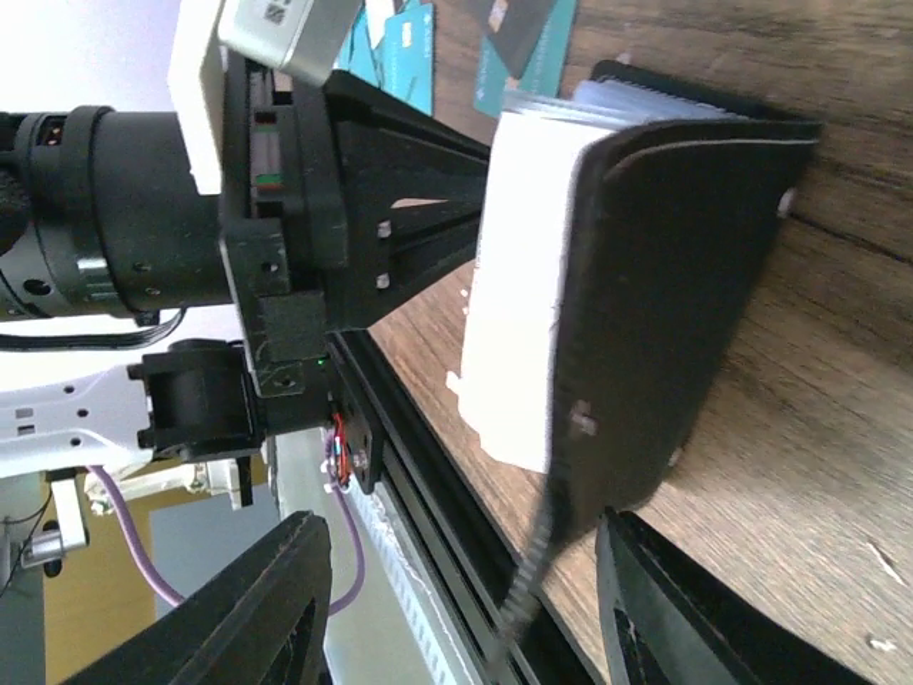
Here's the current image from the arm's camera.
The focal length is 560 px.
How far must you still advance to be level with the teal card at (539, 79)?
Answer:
around 140mm
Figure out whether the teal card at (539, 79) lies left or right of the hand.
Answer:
right
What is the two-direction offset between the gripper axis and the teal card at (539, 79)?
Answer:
26mm right and 73mm up
